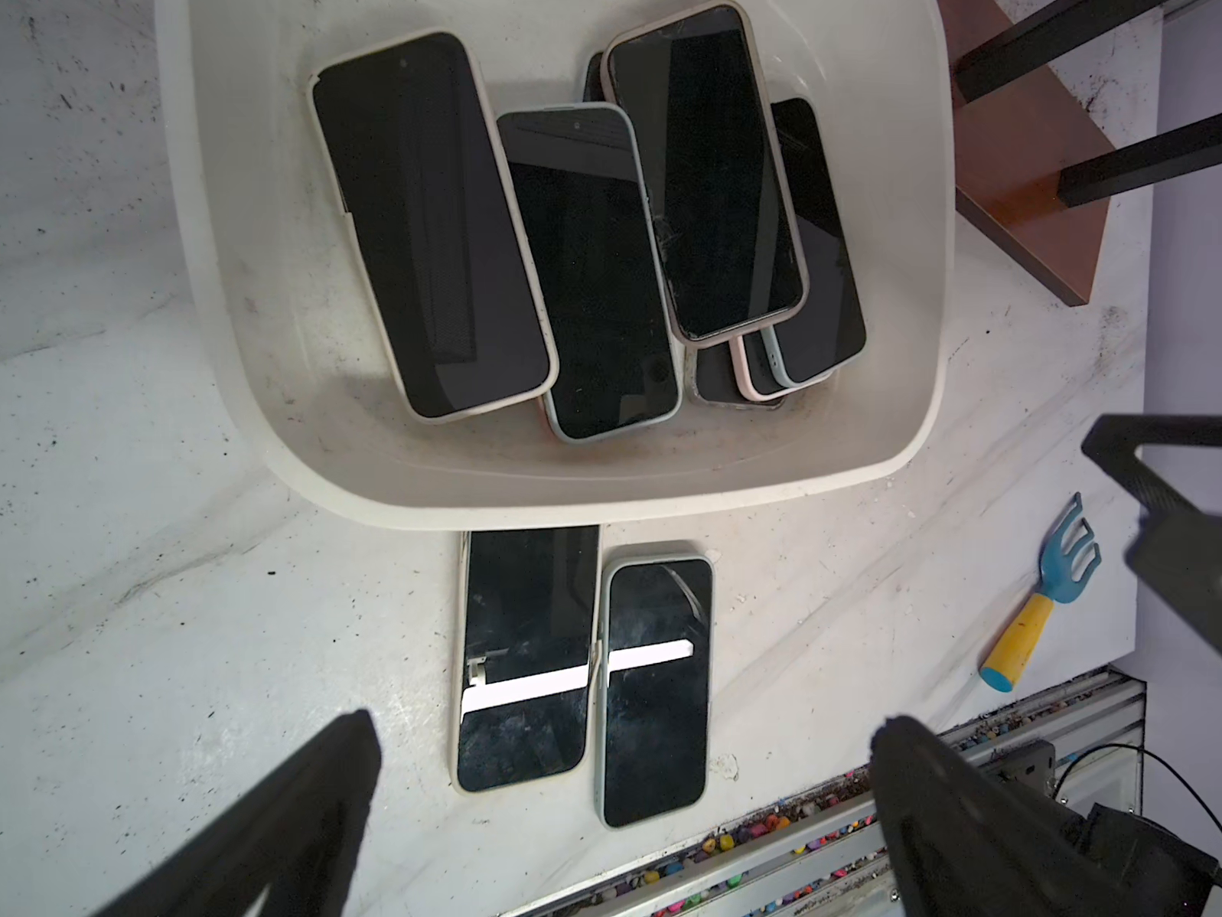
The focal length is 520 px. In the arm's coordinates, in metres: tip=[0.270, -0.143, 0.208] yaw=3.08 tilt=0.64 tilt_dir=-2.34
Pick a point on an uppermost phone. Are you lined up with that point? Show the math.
Uppermost phone: at (681, 71)
Going straight down, the gripper lands at: (474, 562)
Error right in the picture ≈ 0.094 m
Error up in the picture ≈ 0.231 m
Picture right, in the arm's axes = (cos(yaw), sin(yaw)) = (cos(3.08), sin(3.08)) = (-0.998, 0.062)
Picture up, in the arm's axes = (-sin(yaw), cos(yaw)) = (-0.062, -0.998)
Move = error right × picture right + error up × picture up = 0.094 × (-0.998, 0.062) + 0.231 × (-0.062, -0.998) = (-0.108, -0.225) m
Target = tip + move = (0.270, -0.143) + (-0.108, -0.225) = (0.162, -0.368) m
Length of the move = √((-0.108)² + (-0.225)²) = 0.250 m
Lined up (within 0.02 m)? 0.250 ≥ 0.02, so no
